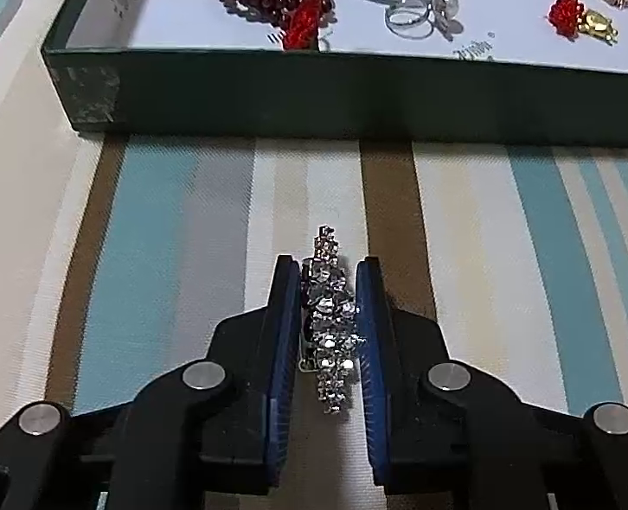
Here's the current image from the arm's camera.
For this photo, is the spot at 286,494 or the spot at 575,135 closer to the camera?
the spot at 286,494
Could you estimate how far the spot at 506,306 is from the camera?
approx. 5.5 inches
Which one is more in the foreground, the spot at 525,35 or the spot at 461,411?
the spot at 461,411
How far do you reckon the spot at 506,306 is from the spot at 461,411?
approx. 2.9 inches
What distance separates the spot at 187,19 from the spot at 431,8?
approx. 3.8 inches
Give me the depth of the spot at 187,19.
approx. 7.4 inches
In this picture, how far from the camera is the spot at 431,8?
approx. 7.5 inches
